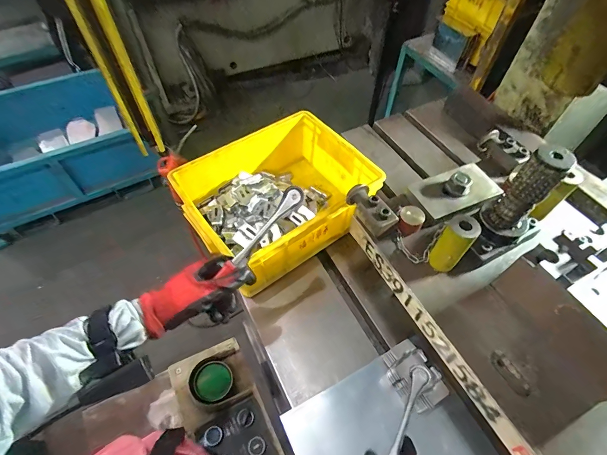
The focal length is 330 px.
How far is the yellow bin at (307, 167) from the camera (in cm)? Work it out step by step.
Edge pixels: (202, 242), (350, 143)
Physical size: about 36.1 cm
Size in the image = sqrt((350 - 202)^2 + (242 - 143)^2) = 178 px
Distance from the camera = focal length * physical size / size in the image = 330 * 36.1 / 178 = 66.9 cm
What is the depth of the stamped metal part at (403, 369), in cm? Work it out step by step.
Edge pixels: (392, 347), (434, 407)
Physical size: about 11.1 cm
Size in the image = sqrt((434 - 392)^2 + (407 - 347)^2) = 73 px
Distance from the camera = focal length * physical size / size in the image = 330 * 11.1 / 73 = 50.2 cm
